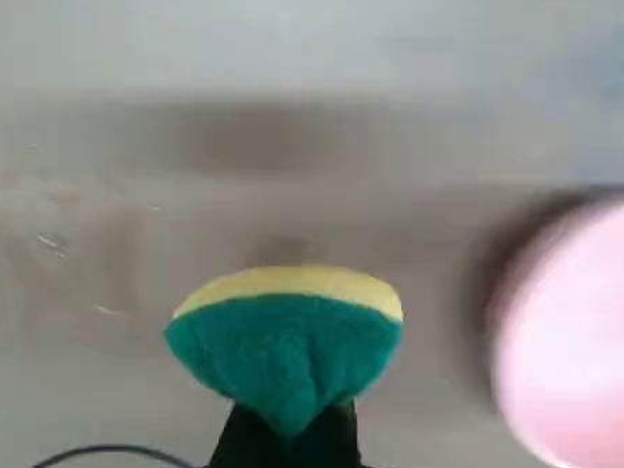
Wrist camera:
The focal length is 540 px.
(1) How far is the green sponge @ (285, 338) from me, looking through this camera, in m? No need to be exact.
Solution: 0.14 meters
(2) Depth difference? the point at (397, 237) vs. the point at (360, 317). Give it in m. No need to be exact.
Solution: 0.11 meters
(3) What is the distance between the green sponge @ (285, 338) and the point at (397, 237), measured point to point, in m? No need to be exact.
Solution: 0.13 meters
(4) Check if the point at (212, 9) is closer to camera than the point at (484, 461). Yes or no?
Solution: yes
(5) Please determine how far apart the point at (212, 9) and the point at (278, 209) are. Give it in m. No need to be exact.
Solution: 0.09 meters
(6) How much distance separates the camera from the point at (569, 21), in m? No need to be exact.
Solution: 0.23 meters
(7) Give me the depth of the point at (371, 146). Give it in m. No need to be exact.
Solution: 0.24 meters
(8) How far from the camera would you say the point at (278, 209) is, in m? No need to be exact.
Solution: 0.24 meters
